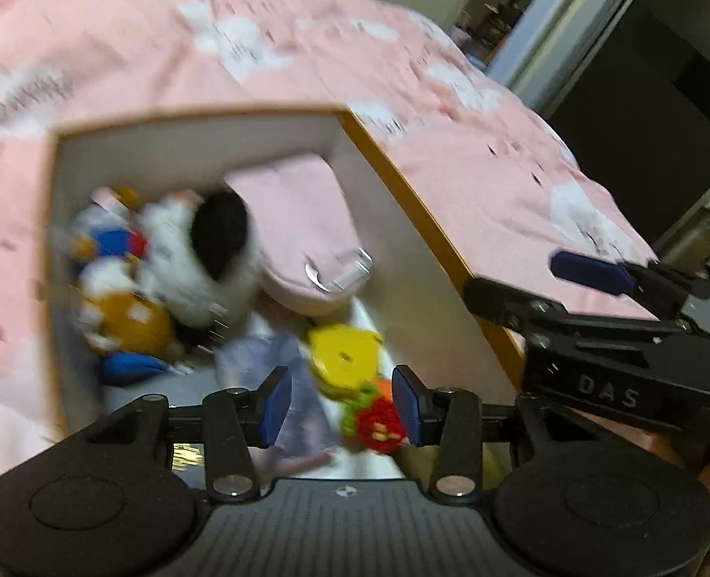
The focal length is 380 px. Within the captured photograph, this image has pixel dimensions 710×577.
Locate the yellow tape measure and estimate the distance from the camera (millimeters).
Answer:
(344, 354), 259 millimeters

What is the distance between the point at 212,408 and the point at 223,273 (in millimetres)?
118

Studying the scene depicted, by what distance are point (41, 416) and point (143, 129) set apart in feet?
0.63

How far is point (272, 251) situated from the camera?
0.24 metres

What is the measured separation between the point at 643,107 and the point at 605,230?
1.62 meters

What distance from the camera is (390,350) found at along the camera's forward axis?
28.6cm

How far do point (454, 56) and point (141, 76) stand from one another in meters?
0.88

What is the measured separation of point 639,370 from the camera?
0.09 meters

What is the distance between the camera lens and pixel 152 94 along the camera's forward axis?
1.018 ft

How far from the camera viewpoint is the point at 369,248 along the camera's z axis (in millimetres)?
279

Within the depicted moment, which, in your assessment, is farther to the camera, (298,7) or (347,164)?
(298,7)

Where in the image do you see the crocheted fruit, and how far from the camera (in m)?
(375, 415), 0.215 m

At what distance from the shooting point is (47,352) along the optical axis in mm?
107

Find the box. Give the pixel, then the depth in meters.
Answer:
[410, 270], 0.248 meters

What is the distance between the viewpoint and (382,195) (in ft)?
0.83

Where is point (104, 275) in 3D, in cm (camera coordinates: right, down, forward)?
(-14.1, -0.7, 18.0)

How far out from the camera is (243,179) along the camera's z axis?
26.2cm

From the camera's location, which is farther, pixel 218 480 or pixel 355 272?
pixel 355 272

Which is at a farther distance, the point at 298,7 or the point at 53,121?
the point at 298,7

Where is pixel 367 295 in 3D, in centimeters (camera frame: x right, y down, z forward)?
(1.0, 0.6, 29.5)
